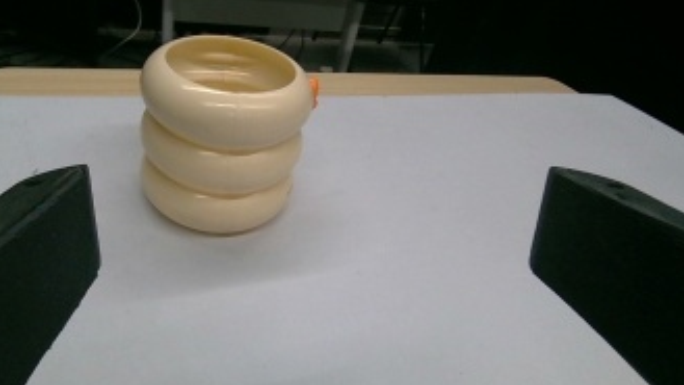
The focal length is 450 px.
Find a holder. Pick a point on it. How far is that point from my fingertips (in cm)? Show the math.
Where the fingertips would meet: at (325, 202), depth ~ 11.2 cm
Holder: at (223, 132), depth ~ 23.7 cm
Ahead = object depth - fingertip depth = 23.7 - 11.2 = 12.5 cm
Right of the fingertips ~ -4.2 cm
Down from the fingertips ~ -3.0 cm
Straight-line distance = sqrt(ahead**2 + right**2 + down**2) = sqrt(12.5**2 + (-4.2)**2 + (-3.0)**2) = 13.5 cm
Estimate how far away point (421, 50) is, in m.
2.398
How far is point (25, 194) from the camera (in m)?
0.074
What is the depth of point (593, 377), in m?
0.253
